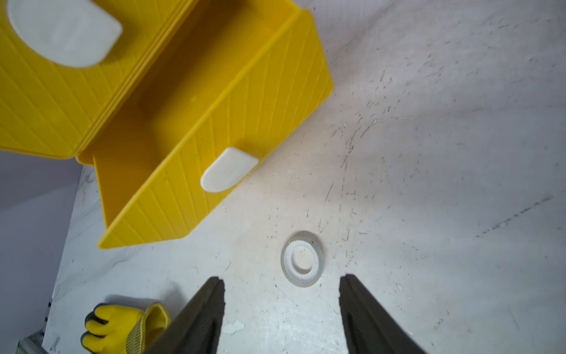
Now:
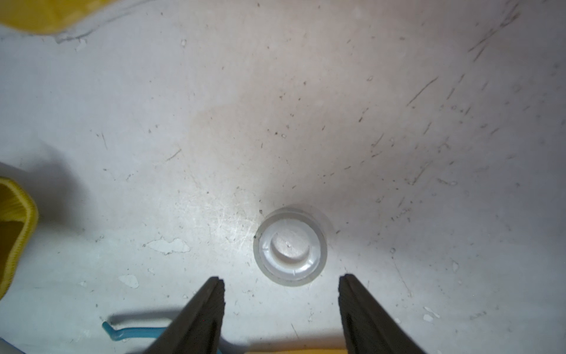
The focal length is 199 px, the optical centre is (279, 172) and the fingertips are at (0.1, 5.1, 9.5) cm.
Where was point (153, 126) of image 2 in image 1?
[217, 253]
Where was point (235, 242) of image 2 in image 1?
[267, 312]
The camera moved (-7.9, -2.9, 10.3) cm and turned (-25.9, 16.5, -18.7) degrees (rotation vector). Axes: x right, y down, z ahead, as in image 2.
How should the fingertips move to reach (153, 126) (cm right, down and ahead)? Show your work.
Same point in image 1: (217, 253)
Lens distortion: small, but non-square pixels can throw off triangulation
Depth: about 13.6 cm
Right of the camera: about -8.7 cm
Down from the camera: about -3.0 cm
From the fingertips = (right, down, depth) - fingertips = (-8.7, -3.0, 13.6) - (0.1, 5.1, 9.5) = (-8.8, -8.1, 4.1) cm
If I closed now, would that point be between the fingertips? no
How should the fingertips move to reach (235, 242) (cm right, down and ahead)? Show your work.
Same point in image 1: (267, 312)
Lens distortion: small, but non-square pixels can throw off triangulation
Depth: about 13.9 cm
Right of the camera: about -3.0 cm
Down from the camera: about 4.6 cm
From the fingertips = (right, down, depth) - fingertips = (-3.0, 4.6, 13.9) - (0.1, 5.1, 9.5) = (-3.1, -0.5, 4.4) cm
If I closed now, would that point be between the fingertips? no
